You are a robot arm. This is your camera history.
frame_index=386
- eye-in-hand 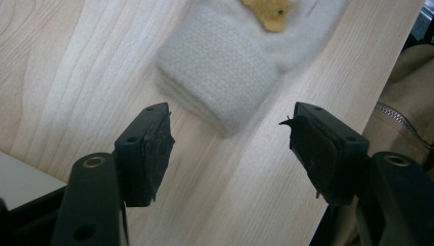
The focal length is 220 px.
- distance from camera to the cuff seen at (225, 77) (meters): 0.15
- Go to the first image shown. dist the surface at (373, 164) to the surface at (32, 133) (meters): 0.20
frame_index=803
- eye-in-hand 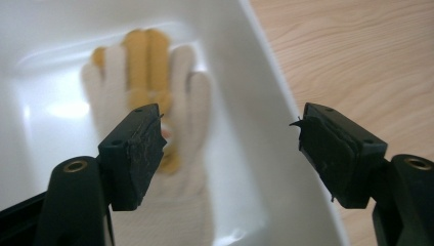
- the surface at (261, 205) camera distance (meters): 0.21
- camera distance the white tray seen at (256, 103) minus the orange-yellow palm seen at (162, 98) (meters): 0.03
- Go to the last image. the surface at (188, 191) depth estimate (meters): 0.20
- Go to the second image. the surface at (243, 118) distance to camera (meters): 0.23
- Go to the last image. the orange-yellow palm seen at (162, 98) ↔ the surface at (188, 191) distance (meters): 0.09
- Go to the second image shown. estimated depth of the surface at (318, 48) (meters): 0.27
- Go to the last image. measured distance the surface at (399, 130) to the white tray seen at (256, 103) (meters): 0.18
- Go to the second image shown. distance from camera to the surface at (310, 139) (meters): 0.10
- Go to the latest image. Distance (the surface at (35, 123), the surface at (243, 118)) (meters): 0.19
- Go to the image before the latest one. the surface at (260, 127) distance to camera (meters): 0.18
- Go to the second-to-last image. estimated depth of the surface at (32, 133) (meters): 0.16
